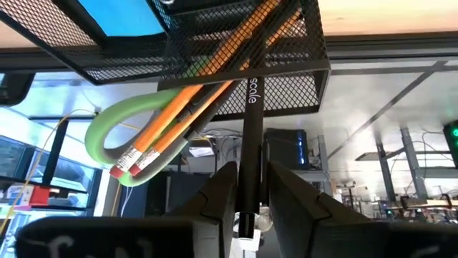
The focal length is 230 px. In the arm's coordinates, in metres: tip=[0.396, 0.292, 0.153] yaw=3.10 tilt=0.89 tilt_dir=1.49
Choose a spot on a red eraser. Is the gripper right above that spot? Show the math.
Red eraser: at (117, 172)
Where the gripper would land: (253, 146)
Offset right in the picture ≈ -0.079 m
Offset up in the picture ≈ -0.029 m
Picture right, in the arm's axes = (cos(yaw), sin(yaw)) = (cos(3.10), sin(3.10)) = (-0.999, 0.042)
Picture up, in the arm's axes = (-sin(yaw), cos(yaw)) = (-0.042, -0.999)
Move = offset right × picture right + offset up × picture up = -0.079 × (-0.999, 0.042) + (-0.029) × (-0.042, -0.999) = (0.080, 0.026) m
New position = tip + move = (0.396, 0.292) + (0.080, 0.026) = (0.476, 0.318) m
Length of the move = √(0.080² + 0.026²) = 0.084 m
Lined up (within 0.02 m)? 0.084 ≥ 0.02, so no
